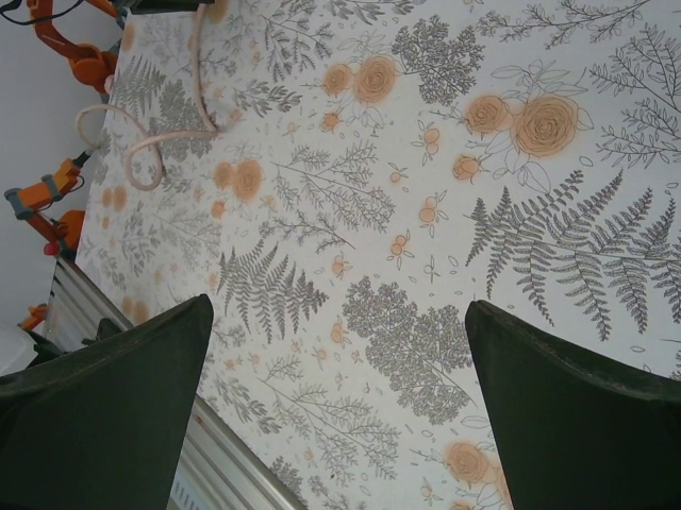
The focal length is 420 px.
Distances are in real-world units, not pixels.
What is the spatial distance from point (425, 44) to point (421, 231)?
148mm

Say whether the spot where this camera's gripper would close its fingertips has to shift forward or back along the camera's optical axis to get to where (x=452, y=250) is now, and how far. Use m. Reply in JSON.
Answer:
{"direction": "forward", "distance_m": 0.160}

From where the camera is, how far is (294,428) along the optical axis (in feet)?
1.300

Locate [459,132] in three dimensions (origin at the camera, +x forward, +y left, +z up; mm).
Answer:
(309, -86, 90)

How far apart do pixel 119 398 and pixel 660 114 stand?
0.970 ft

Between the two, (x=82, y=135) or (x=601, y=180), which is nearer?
(x=601, y=180)

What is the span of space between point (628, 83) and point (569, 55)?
1.59 inches

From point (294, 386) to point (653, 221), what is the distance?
0.312 m

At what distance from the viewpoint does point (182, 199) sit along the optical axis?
519 millimetres

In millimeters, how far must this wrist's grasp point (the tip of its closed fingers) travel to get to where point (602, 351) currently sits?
193

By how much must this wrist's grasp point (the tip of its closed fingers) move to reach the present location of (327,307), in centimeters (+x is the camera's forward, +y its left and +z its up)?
(22.8, 1.2, -3.0)

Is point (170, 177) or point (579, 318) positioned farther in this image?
point (170, 177)

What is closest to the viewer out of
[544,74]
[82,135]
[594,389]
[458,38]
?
[594,389]

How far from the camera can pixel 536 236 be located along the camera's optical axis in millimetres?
275

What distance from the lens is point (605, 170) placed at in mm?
253

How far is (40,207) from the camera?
27.54 inches

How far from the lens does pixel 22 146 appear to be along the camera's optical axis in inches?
25.53

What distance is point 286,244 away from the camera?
0.410 m

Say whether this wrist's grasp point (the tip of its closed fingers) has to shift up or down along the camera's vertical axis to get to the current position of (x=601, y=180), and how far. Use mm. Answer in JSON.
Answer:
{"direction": "up", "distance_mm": 64}

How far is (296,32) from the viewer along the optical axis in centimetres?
41.1

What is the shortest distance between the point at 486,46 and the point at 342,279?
21.3 centimetres

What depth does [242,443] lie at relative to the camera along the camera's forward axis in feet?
1.440

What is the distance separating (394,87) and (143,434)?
1.038 ft

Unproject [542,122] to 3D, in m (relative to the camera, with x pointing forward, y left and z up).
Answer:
(0.275, -0.132, 0.087)

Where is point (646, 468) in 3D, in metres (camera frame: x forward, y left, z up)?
(0.062, -0.045, -0.032)

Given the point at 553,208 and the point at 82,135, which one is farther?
the point at 82,135

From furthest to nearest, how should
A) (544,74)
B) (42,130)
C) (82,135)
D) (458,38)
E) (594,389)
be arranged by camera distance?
(82,135), (42,130), (458,38), (544,74), (594,389)
